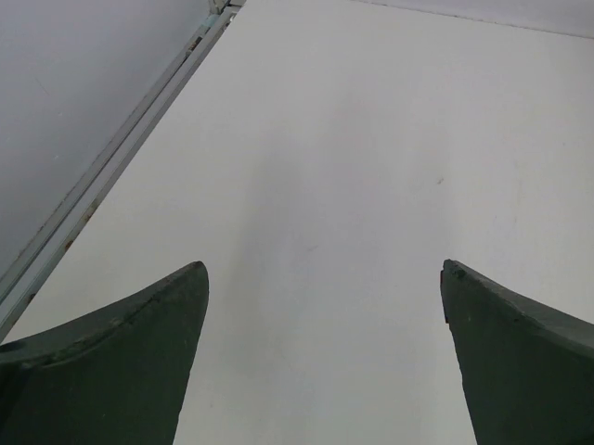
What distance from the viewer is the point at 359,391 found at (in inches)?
8.55

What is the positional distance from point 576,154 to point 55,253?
415 mm

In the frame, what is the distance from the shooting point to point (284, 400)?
0.713 ft

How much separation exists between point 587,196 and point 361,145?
17.7cm

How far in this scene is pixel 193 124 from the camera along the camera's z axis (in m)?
0.346

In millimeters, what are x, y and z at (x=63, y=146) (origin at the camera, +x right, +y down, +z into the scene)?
(-189, -61, 337)

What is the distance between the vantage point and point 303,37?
0.414 meters

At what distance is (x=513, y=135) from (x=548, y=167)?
40 millimetres

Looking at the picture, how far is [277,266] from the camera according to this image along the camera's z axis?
26.5 cm

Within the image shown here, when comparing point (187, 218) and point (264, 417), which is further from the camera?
point (187, 218)

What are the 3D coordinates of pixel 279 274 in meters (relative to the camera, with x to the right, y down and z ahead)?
(-0.011, 0.034, 0.261)

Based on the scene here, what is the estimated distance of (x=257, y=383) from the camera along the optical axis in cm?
22.3

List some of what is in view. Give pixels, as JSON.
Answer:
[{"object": "metal frame rail", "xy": [109, 177]}]

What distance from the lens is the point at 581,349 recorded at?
6.7 centimetres

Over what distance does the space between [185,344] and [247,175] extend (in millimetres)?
200

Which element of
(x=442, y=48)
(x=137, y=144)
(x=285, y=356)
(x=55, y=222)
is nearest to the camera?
(x=285, y=356)

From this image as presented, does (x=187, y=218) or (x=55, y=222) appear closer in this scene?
(x=187, y=218)

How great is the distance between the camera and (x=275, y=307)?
24.9 cm
